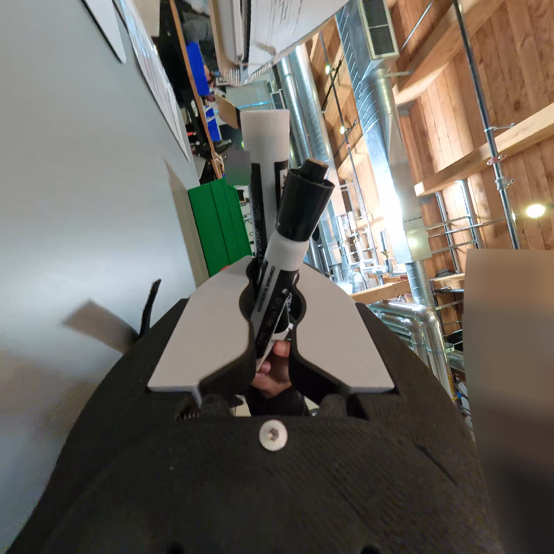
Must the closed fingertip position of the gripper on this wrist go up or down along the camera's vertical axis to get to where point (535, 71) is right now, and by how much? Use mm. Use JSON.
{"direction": "up", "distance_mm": 1708}

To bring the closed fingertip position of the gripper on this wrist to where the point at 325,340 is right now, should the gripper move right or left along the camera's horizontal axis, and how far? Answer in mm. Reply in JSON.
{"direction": "right", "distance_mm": 18}

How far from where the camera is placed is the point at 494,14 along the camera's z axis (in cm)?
212.5

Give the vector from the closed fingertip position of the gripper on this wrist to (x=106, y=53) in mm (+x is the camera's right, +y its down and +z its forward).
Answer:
(-177, -225, 98)

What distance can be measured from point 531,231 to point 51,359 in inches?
130.44

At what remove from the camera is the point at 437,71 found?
8.813 feet

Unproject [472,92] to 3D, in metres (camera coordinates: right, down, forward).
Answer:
(2.058, -1.940, 2.447)

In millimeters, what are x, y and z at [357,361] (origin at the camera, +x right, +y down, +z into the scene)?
(24, 26, 70)

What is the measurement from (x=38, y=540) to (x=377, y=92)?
357.4cm

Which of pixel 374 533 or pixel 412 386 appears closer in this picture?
pixel 374 533

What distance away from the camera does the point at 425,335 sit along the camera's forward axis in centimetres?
257.3

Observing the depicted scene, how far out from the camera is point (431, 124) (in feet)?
9.779

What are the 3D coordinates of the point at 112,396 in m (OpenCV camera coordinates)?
(-0.043, 0.031, 0.061)

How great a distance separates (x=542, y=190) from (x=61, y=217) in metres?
3.233

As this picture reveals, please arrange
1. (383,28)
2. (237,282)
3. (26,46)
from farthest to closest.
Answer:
(383,28)
(26,46)
(237,282)

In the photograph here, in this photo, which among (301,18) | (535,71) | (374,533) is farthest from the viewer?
(535,71)

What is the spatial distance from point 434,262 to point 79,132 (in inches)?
155.41

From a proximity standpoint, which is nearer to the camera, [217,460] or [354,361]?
[217,460]

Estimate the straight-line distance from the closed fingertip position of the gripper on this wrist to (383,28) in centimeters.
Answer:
375.9

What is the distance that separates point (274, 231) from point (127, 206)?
0.172 meters

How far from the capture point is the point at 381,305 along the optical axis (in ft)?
10.817

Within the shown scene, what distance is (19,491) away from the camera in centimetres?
7.5

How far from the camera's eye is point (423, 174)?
10.742 feet

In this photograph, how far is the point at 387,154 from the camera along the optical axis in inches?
104.88

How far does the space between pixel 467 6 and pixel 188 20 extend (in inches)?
94.61

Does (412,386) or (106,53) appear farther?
(106,53)

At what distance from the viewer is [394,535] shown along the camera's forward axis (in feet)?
0.124
